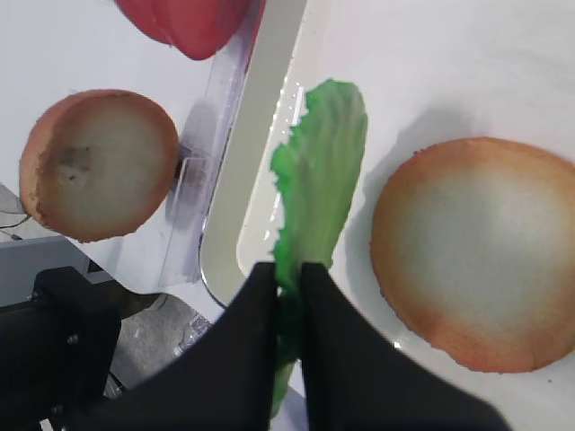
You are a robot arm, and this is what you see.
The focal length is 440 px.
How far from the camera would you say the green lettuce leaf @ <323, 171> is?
About 125 mm.
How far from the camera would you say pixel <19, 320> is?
About 359 mm.
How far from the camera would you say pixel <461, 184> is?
About 185 mm.
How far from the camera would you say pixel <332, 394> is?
About 61 mm.
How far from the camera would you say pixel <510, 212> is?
About 175 mm.
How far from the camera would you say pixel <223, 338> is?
About 80 mm.
